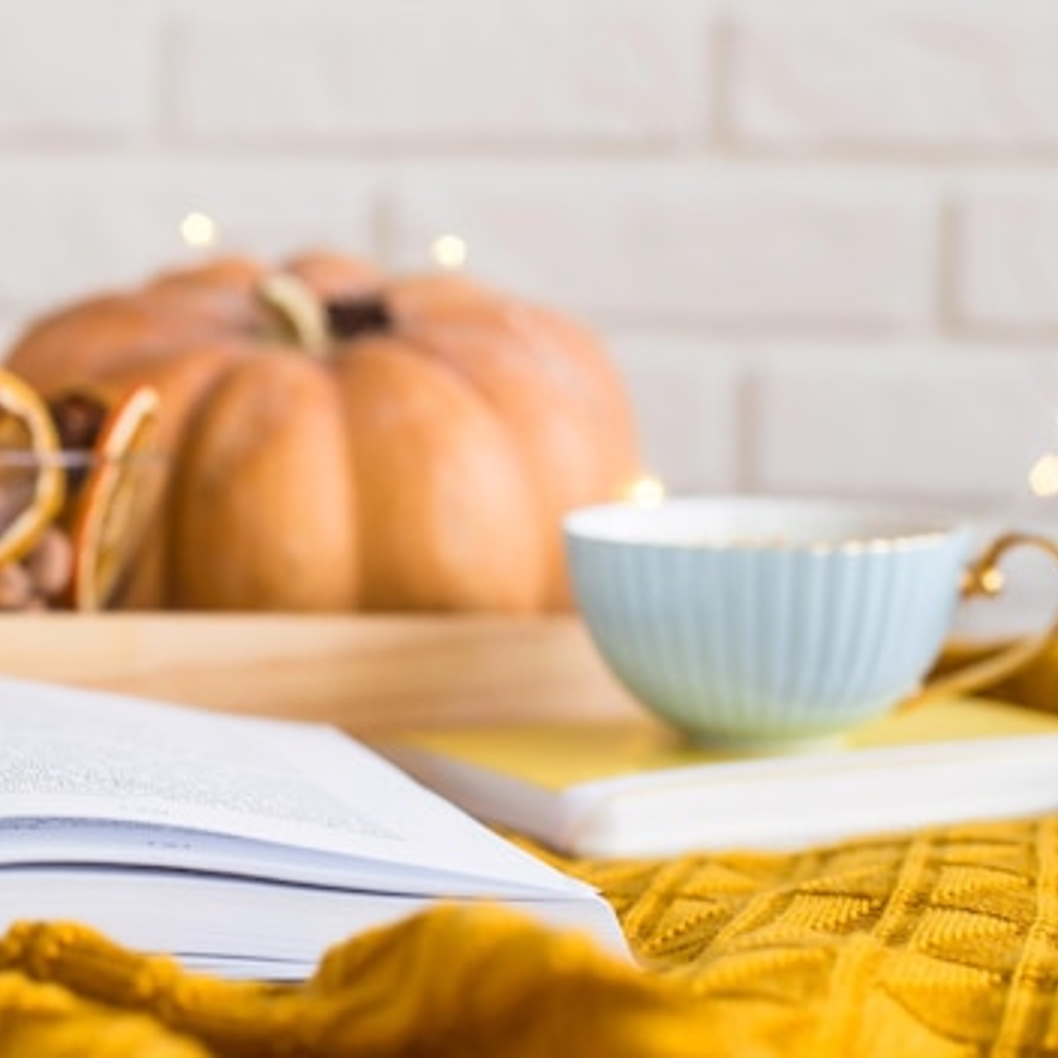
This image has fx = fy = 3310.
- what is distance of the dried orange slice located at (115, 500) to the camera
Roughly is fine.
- 88 centimeters
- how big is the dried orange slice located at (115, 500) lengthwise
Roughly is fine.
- 6 centimeters
